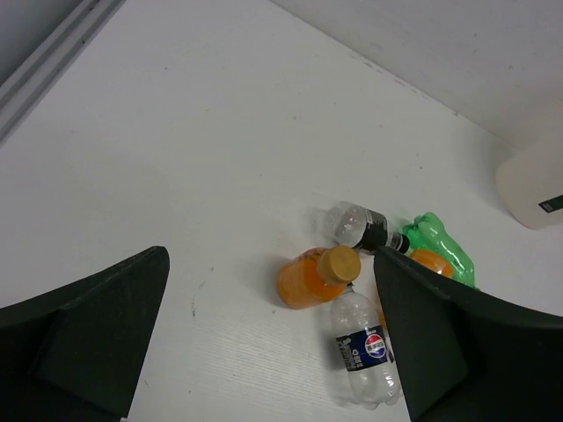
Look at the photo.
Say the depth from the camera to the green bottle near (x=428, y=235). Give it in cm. 50.7 cm
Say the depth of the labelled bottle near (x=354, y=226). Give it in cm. 43.7 cm
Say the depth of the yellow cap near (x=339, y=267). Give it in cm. 33.6 cm
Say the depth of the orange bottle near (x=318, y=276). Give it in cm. 35.2 cm
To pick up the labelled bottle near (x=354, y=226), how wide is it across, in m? 0.056 m
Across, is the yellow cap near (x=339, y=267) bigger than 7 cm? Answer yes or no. no
